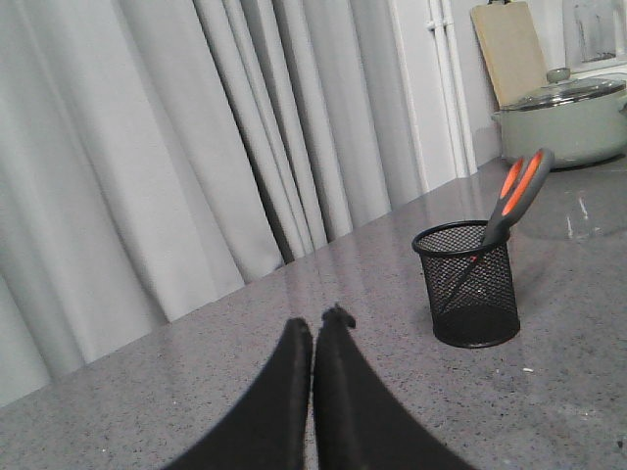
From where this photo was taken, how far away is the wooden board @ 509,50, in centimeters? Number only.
120.2
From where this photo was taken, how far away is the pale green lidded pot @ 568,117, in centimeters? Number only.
93.0
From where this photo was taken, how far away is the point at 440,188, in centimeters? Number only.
106.5
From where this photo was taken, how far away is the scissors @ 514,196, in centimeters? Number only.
43.2
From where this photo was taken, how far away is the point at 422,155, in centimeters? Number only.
104.8
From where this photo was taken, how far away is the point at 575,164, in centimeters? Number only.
95.5
